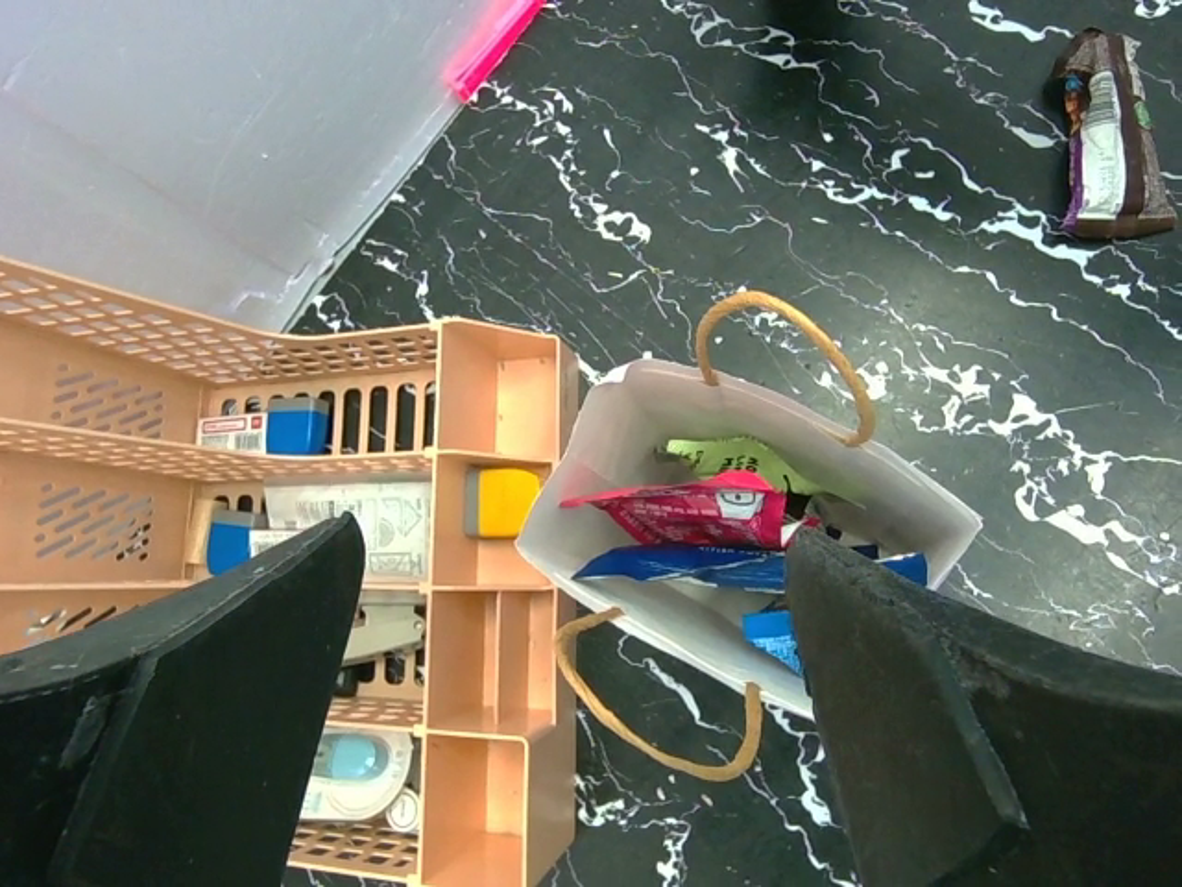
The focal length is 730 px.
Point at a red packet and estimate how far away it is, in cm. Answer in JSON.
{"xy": [732, 509], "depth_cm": 29.7}
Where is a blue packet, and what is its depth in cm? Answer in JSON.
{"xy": [732, 568], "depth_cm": 28.4}
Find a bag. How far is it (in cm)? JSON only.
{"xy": [651, 401], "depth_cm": 30.8}
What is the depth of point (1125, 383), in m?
0.41
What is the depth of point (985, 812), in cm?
7.4
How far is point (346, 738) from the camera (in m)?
0.47
